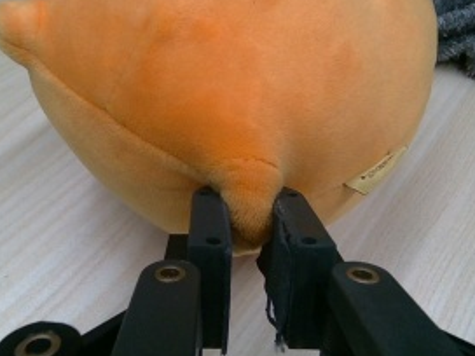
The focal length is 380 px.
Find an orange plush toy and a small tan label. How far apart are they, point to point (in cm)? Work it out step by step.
Orange plush toy: at (245, 91), depth ≈ 10.5 cm
Small tan label: at (365, 182), depth ≈ 12.1 cm
Offset in the image plane ≈ 4.7 cm
Depth offset = 12.1 − 10.5 = 1.6 cm
Total distance = √(offset in the image plane² + depth offset²) = √(4.7² + 1.6²) = 5.0 cm
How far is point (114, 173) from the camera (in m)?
0.113
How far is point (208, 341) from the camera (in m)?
0.081
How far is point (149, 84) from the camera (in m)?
0.109
